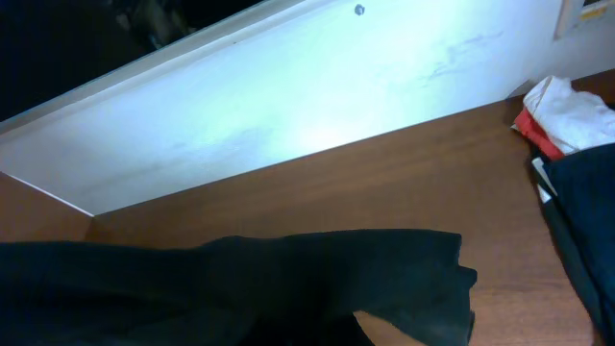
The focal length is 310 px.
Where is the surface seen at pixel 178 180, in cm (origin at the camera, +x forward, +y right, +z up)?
(94.4, -38.4, -2.5)

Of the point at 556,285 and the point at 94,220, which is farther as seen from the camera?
the point at 94,220

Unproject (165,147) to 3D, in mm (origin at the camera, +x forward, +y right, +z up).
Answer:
(829, -370, 65)

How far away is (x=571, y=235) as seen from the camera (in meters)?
0.511

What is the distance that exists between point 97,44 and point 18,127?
34.1 cm

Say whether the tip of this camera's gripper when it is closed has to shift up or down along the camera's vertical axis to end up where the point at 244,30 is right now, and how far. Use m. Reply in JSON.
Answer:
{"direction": "up", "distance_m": 0.297}

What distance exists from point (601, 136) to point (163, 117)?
34.87 inches

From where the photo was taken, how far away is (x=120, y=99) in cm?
69.7

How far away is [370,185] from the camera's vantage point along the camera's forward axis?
0.737 meters

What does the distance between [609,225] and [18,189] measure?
1.389 metres

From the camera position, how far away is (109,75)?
0.664 metres

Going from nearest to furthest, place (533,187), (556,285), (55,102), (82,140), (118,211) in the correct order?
(556,285), (533,187), (55,102), (82,140), (118,211)

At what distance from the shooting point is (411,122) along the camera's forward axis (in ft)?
2.567

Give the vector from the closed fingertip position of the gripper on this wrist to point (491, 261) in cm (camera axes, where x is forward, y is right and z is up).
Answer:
(45.7, 33.3, -12.6)

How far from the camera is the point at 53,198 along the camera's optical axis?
3.246 feet

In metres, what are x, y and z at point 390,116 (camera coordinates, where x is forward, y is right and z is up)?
(0.765, 0.211, 0.135)

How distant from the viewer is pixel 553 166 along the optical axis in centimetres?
56.3

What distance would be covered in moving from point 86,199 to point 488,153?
46.00 inches

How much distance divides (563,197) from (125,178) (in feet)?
3.483

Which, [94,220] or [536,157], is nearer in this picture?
[536,157]

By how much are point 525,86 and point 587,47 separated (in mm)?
119

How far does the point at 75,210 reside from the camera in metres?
1.042

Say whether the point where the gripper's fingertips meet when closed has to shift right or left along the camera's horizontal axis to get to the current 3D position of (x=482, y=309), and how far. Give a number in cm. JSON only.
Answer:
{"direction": "right", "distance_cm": 29.8}

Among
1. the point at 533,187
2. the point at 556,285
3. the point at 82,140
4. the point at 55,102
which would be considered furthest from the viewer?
the point at 82,140

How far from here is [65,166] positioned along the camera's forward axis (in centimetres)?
87.9

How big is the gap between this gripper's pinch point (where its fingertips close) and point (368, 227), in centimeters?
60.6

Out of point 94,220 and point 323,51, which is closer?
point 323,51
